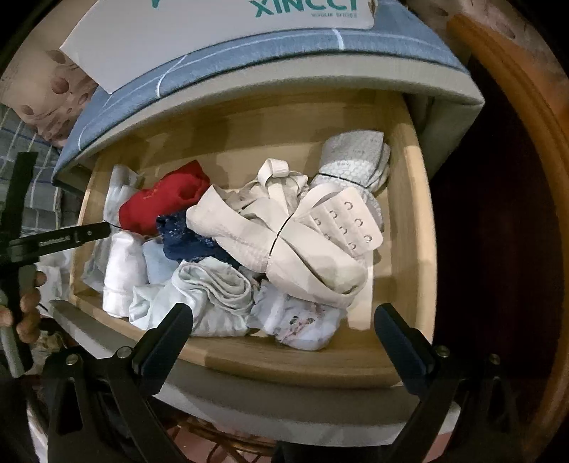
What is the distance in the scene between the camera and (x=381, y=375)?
122 millimetres

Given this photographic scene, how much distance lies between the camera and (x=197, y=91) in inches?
4.88

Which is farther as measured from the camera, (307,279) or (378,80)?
(307,279)

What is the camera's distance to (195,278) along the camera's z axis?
176mm

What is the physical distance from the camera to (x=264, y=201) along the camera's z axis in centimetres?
17.9

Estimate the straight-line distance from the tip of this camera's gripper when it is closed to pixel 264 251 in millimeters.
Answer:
53

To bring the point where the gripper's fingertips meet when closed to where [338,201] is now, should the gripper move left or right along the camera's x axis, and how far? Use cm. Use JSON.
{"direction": "right", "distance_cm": 3.8}

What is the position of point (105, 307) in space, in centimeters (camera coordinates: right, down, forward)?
(-19.4, 7.4, 17.7)

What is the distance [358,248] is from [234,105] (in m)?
0.27

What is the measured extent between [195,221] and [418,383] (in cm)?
19.8

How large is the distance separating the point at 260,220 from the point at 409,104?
193mm

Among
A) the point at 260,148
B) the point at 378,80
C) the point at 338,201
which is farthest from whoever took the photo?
the point at 260,148

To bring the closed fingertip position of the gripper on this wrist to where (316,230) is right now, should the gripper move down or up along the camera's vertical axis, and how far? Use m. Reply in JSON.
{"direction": "up", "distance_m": 0.044}

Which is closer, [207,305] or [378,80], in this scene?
[378,80]

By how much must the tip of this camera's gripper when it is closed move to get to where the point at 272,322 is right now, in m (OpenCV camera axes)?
(-0.008, 0.034, 0.052)

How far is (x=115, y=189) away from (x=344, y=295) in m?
0.32

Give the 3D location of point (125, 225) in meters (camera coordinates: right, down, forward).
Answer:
(-0.205, -0.020, 0.237)

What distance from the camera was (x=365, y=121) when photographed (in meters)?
0.25

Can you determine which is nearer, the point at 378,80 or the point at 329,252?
the point at 378,80

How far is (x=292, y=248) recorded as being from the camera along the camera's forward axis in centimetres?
16.1

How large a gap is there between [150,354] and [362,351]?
0.580 ft

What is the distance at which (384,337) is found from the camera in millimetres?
90

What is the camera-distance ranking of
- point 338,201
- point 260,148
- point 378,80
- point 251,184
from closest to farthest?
point 378,80 → point 338,201 → point 251,184 → point 260,148

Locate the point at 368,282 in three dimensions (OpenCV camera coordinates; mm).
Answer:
(89, 42, 208)

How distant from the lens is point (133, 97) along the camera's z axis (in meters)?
0.14

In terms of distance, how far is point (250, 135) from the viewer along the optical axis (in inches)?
11.27

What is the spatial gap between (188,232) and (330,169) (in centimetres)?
15.7
